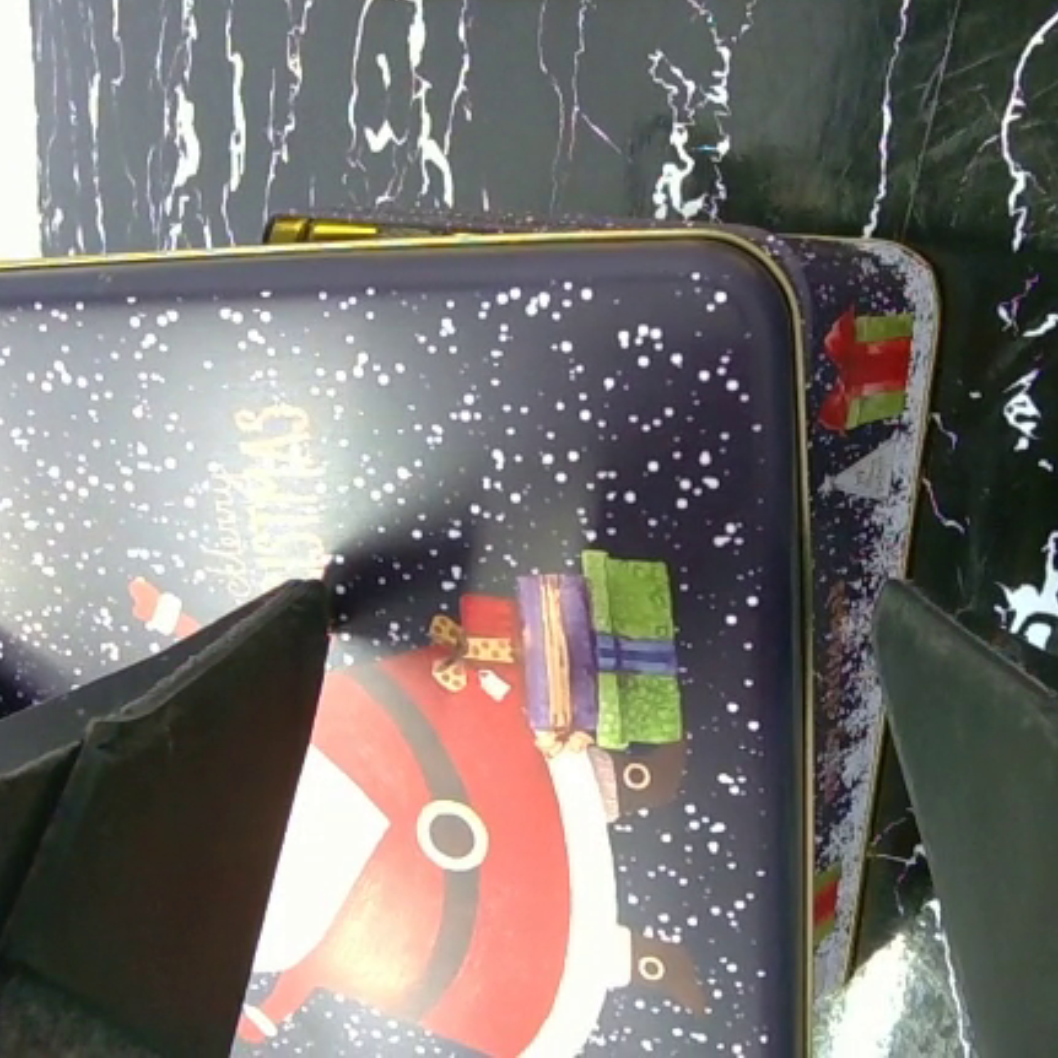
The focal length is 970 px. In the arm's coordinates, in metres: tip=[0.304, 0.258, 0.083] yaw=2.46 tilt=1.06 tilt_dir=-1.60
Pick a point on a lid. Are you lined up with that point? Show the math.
Lid: pixel (428, 617)
Spot straight below the gripper: (597, 604)
Error right in the image ~ -0.016 m
Error up in the image ~ 0.000 m
Image right, in the arm's axes = (cos(yaw), sin(yaw)) = (cos(2.46), sin(2.46)) = (-0.777, 0.630)
Image up, in the arm's axes = (-sin(yaw), cos(yaw)) = (-0.630, -0.777)
Move = error right * image right + error up * image up = -0.016 * (-0.777, 0.630) + 0.000 * (-0.630, -0.777) = (0.012, -0.010) m
Target = tip + move = (0.304, 0.258) + (0.012, -0.010) = (0.316, 0.248) m
Length of the move = sqrt(0.012**2 + (-0.010)**2) = 0.016 m
Lined up (within 0.02 m)? 0.016 < 0.02, so yes
